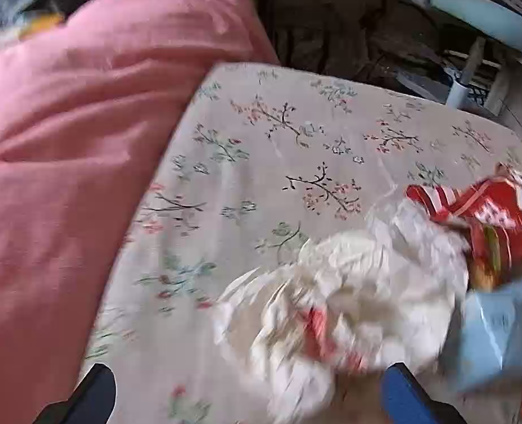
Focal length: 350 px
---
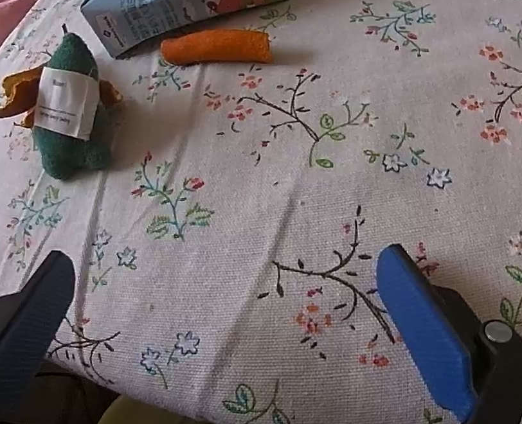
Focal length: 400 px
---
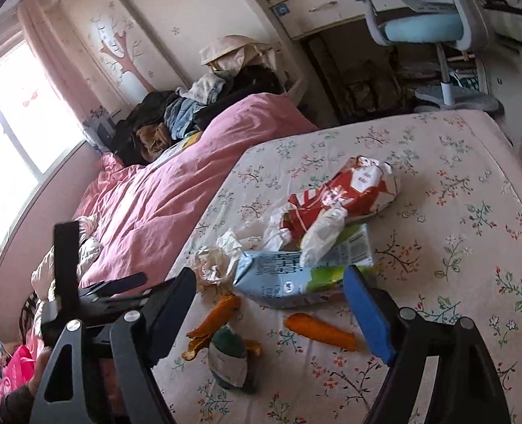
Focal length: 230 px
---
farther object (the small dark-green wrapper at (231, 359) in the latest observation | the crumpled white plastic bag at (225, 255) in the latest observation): crumpled white plastic bag
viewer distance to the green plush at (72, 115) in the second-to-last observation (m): 0.168
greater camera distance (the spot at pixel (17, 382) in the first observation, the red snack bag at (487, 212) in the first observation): red snack bag at (487, 212) in the first observation
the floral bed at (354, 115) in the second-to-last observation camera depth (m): 0.159
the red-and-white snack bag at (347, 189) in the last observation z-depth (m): 0.230
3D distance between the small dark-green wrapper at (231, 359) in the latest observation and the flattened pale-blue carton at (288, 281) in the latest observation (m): 0.083
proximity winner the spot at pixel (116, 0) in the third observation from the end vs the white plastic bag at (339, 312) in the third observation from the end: white plastic bag at (339, 312) in the third observation from the end
